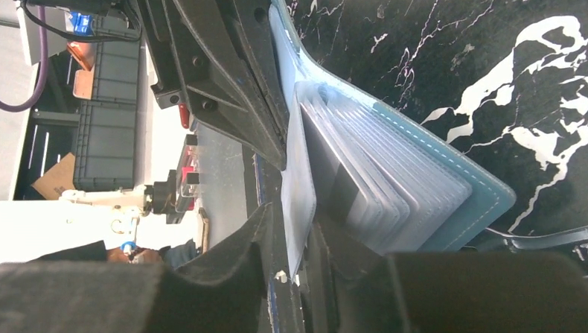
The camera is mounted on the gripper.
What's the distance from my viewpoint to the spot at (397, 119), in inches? 5.2in
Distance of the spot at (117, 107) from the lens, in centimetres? 232.1cm
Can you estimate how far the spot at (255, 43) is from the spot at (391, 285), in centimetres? 15.2cm
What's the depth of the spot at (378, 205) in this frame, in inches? 4.2in
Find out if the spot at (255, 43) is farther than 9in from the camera nope
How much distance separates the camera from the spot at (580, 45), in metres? 0.106m
